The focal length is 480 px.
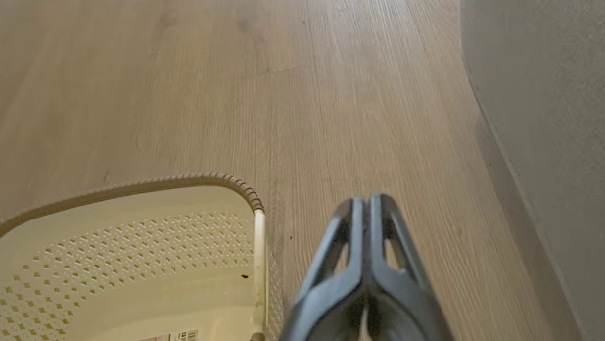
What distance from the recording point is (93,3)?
1.081 metres

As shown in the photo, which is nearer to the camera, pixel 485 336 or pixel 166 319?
pixel 485 336

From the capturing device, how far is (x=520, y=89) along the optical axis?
1.220ft

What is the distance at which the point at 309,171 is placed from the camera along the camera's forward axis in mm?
647

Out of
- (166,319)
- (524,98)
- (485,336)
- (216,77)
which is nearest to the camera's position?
(524,98)

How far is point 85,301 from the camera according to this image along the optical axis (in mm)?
563

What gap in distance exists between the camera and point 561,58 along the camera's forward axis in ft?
0.967

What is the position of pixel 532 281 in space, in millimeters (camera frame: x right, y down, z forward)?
(236, 115, 483)

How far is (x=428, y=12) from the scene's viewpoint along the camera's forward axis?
2.587 ft

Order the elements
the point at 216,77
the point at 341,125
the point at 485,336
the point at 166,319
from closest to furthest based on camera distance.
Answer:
1. the point at 485,336
2. the point at 166,319
3. the point at 341,125
4. the point at 216,77

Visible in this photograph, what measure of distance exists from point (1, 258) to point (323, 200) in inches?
13.21

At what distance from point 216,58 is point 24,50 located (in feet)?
1.470

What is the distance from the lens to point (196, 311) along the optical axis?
1.822ft

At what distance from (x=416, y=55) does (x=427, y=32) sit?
5.7 centimetres

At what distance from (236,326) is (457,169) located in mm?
313

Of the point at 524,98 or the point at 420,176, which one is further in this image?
the point at 420,176

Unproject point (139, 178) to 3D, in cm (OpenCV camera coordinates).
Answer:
(-22.8, 1.0, 72.1)

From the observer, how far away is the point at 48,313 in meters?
0.550

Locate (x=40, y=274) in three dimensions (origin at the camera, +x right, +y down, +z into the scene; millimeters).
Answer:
(-262, 104, 528)

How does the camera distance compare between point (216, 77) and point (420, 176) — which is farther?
point (216, 77)

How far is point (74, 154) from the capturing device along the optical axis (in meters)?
0.791

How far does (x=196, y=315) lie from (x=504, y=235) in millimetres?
347

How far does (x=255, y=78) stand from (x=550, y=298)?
53.4 cm
